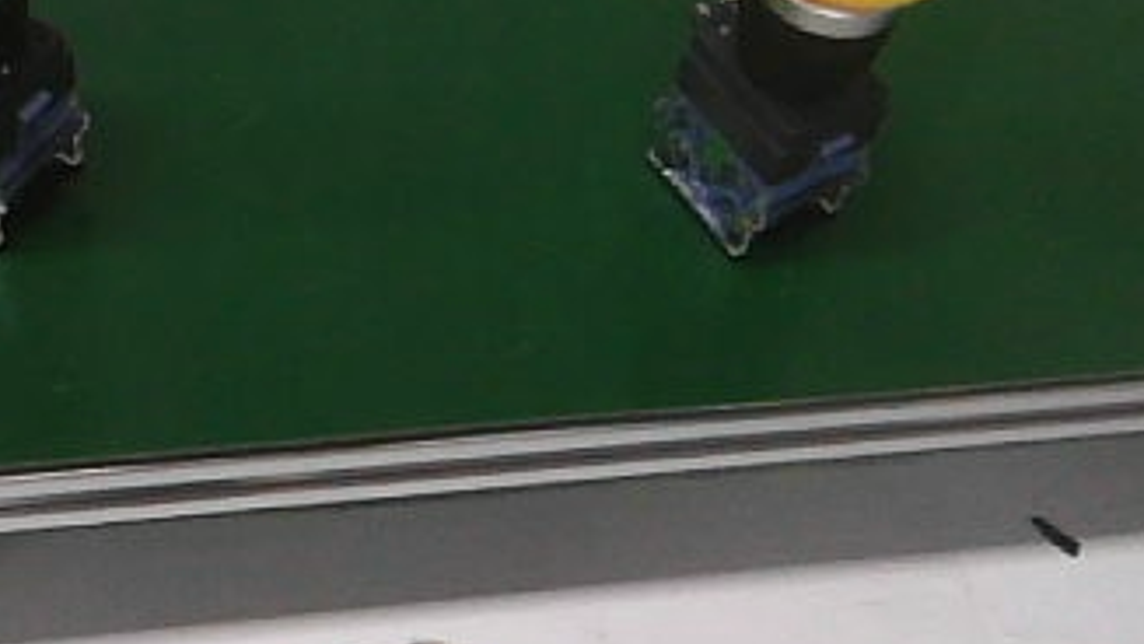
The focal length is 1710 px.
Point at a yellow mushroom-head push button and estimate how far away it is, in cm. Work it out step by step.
Location: (774, 113)
Endpoints: (697, 7), (883, 89)
Span in pixels = √((883 − 697)² + (89 − 7)²) = 203 px
True span ≈ 3.9 cm
Depth = focal length × true span / span in pixels = 1710 × 3.9 / 203 = 32.9 cm
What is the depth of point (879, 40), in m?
0.309
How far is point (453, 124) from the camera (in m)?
0.371
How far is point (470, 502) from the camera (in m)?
0.400
